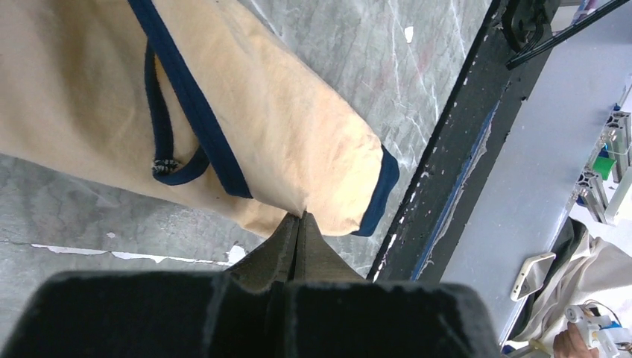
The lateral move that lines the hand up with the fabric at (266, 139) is 1.4 cm left.
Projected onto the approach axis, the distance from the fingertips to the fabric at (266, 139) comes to 1.5 cm.
